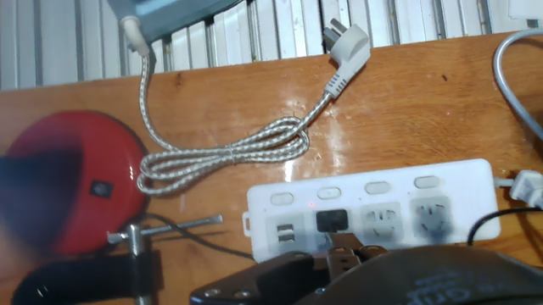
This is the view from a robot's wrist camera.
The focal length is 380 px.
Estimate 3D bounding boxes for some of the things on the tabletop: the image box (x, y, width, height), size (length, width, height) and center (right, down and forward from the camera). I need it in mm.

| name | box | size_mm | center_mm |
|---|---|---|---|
| white power plug | [323, 19, 48, 79] | [83, 39, 38] | [69, -92, 360] |
| white power plug | [120, 16, 30, 41] | [30, 15, 47] | [-123, -104, 370] |

